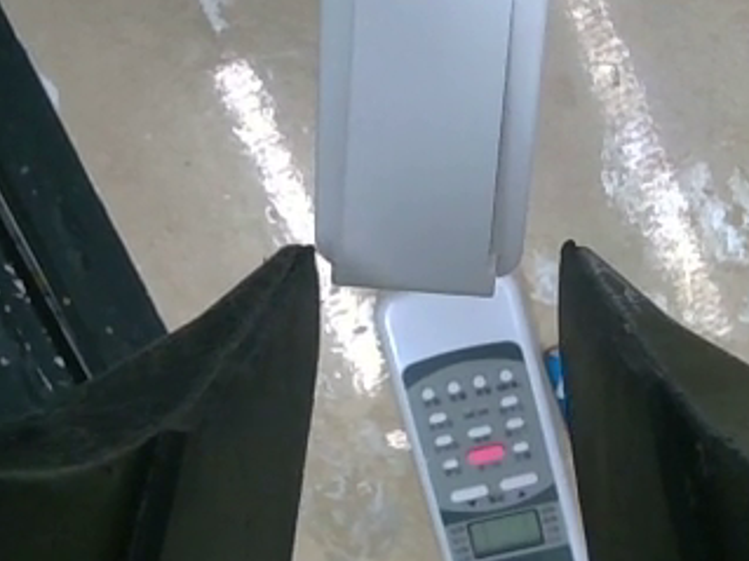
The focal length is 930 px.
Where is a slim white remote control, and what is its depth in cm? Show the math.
Location: (466, 369)
Edges: (415, 460), (551, 422)
Size in the image = √((551 - 415)² + (460 - 422)²) = 141 px
Real size ≈ 5.2 cm
Depth = focal length × real size / size in the image = 930 × 5.2 / 141 = 34.3 cm
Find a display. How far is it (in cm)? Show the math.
Location: (491, 536)
Edges: (473, 541), (542, 526)
Size in the image = √((542 - 473)² + (541 - 526)²) = 71 px
Real size ≈ 2.7 cm
Depth = focal length × real size / size in the image = 930 × 2.7 / 71 = 35.4 cm
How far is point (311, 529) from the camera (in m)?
0.365
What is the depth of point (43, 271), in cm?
35.4
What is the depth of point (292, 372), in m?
0.116
